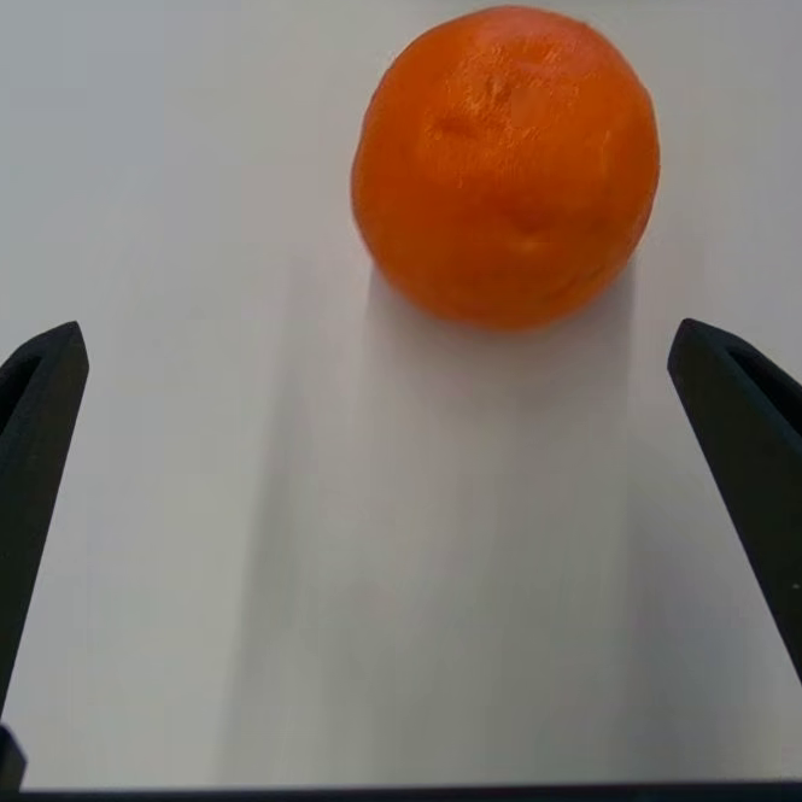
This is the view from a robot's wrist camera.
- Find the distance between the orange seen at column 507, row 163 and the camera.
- 16.2 cm.
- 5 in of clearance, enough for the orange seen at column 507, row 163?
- yep
